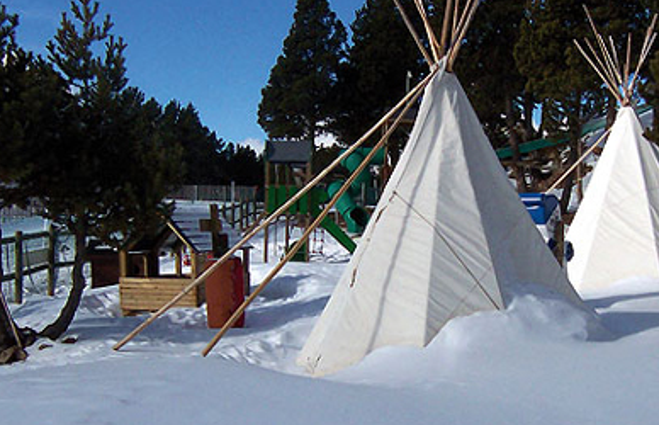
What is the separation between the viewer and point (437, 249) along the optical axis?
5459 mm

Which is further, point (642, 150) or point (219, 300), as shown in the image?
point (642, 150)

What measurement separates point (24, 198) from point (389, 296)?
174 inches

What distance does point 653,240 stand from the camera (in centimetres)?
973

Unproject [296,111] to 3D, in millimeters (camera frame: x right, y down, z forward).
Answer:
(-1402, -4352, 29554)

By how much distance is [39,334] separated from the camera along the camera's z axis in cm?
772

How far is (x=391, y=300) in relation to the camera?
5400mm

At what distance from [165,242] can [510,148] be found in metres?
14.1

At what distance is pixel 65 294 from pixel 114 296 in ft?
4.22

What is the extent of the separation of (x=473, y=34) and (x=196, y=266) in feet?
50.0

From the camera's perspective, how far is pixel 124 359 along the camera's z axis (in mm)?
5560

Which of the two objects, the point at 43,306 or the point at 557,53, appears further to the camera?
the point at 557,53

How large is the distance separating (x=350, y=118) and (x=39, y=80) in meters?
22.4

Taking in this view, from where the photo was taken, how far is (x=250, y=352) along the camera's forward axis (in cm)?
674

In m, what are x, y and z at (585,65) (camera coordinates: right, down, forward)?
(6.60, -3.79, 17.26)

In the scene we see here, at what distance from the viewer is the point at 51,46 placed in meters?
8.04

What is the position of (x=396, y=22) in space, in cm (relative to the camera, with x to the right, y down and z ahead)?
(272, -764, 2740)

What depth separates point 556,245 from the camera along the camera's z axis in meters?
9.20

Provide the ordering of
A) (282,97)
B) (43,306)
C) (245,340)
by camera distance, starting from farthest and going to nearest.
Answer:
1. (282,97)
2. (43,306)
3. (245,340)

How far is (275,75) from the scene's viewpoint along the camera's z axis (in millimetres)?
31289

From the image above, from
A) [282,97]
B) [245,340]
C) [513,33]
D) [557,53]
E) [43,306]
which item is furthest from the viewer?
[282,97]

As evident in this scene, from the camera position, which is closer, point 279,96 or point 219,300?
point 219,300

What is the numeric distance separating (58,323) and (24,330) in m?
0.34
